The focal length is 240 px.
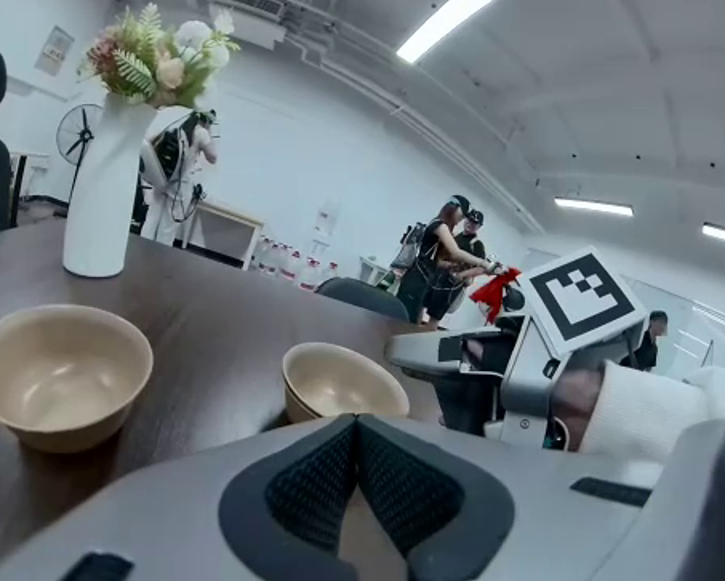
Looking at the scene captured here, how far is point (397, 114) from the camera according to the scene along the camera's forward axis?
2.737 m

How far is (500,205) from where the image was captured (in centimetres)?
414.6

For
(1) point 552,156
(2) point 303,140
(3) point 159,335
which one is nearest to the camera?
(3) point 159,335

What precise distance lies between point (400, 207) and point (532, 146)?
2.544m

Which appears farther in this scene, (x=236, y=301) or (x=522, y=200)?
(x=522, y=200)

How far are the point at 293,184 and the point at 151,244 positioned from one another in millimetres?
2813

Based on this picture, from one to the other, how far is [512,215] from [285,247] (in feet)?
14.109

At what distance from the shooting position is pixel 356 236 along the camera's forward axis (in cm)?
335.3

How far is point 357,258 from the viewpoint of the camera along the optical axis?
3448 millimetres

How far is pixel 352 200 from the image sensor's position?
3.208 metres

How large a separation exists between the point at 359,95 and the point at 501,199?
280.3cm

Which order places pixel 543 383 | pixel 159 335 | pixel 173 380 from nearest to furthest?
pixel 543 383
pixel 173 380
pixel 159 335

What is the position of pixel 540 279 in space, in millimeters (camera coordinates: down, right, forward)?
(-8, 120, 144)

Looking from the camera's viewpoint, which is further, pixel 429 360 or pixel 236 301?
pixel 236 301

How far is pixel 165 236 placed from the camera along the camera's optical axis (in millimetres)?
1686

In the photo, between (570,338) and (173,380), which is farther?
(173,380)

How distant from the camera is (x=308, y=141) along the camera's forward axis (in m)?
2.795

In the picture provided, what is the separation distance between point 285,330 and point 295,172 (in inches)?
120.18

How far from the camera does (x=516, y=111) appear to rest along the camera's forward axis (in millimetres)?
2722

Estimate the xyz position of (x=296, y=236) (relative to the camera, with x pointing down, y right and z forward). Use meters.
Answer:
(-0.721, -0.857, 3.070)

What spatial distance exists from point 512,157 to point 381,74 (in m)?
2.520

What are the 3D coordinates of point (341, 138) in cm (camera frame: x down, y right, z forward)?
(-202.9, -25.8, 291.9)

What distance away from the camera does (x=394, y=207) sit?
11.296 feet
